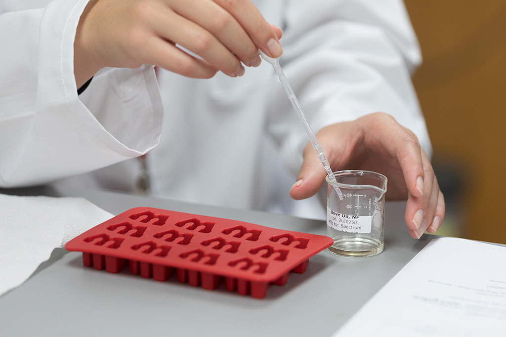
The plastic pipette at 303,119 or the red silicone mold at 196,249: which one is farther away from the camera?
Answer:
It would be the plastic pipette.
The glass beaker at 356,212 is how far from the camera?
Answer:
That's 19.1 inches.
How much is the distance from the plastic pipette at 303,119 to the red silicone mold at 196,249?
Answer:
I get 5.5 inches.
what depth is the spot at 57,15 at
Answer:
The depth is 19.2 inches.
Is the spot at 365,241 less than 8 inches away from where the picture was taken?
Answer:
no
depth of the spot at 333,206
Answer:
Somewhere near 19.0 inches.
